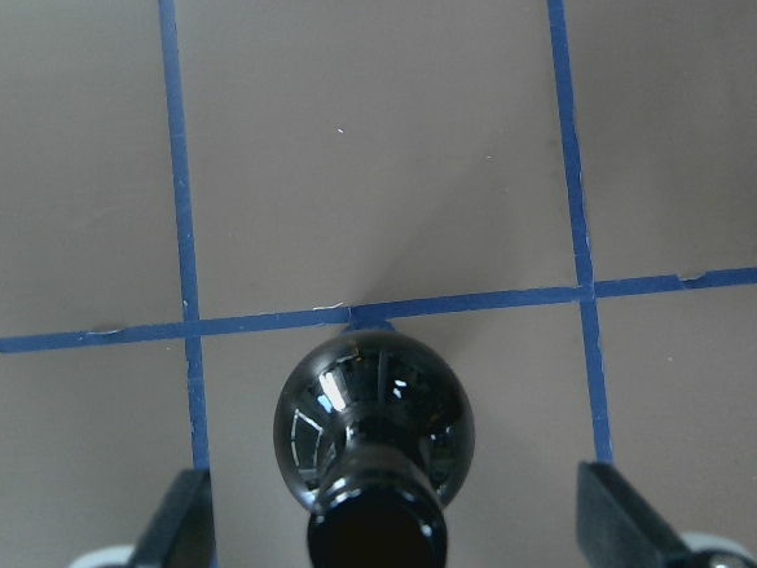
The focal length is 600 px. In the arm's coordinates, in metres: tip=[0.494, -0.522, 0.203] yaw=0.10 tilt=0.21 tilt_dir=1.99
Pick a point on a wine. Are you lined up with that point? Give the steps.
Wine: at (375, 434)
Spot straight below the gripper: (391, 478)
Gap right in the picture ≈ -0.004 m
Gap up in the picture ≈ 0.008 m
Picture right, in the arm's axes = (cos(yaw), sin(yaw)) = (cos(0.10), sin(0.10)) = (0.995, 0.100)
Picture up, in the arm's axes = (-sin(yaw), cos(yaw)) = (-0.100, 0.995)
Move = gap right * picture right + gap up * picture up = -0.004 * (0.995, 0.100) + 0.008 * (-0.100, 0.995) = (-0.005, 0.008) m
Target = tip + move = (0.494, -0.522) + (-0.005, 0.008) = (0.489, -0.514) m
Length of the move = sqrt((-0.005)^2 + 0.008^2) = 0.009 m
Lined up (within 0.02 m)? 0.009 < 0.02, so yes
